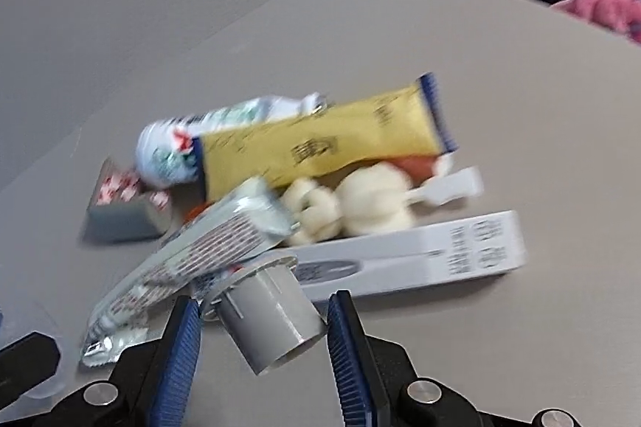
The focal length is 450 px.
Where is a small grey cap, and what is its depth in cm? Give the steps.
Location: (269, 317)
Edges: (238, 270), (295, 355)
Span in the image = √((295 − 238)² + (355 − 270)²) = 102 px
Real span ≈ 2.5 cm
Distance = focal length × real span / span in the image = 450 × 2.5 / 102 = 11.0 cm
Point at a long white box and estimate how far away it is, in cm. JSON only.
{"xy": [411, 257], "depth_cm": 19.4}
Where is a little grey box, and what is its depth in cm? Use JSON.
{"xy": [127, 209], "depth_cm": 29.1}
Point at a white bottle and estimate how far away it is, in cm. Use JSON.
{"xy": [167, 153], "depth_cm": 30.3}
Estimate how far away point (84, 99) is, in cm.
44.4
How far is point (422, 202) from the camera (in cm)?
23.7
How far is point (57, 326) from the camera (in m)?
0.29
